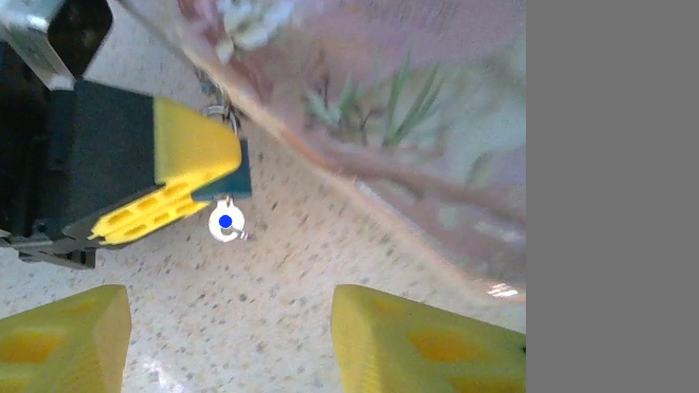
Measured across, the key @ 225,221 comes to 0.015 m.
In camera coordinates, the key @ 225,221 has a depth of 0.168 m.
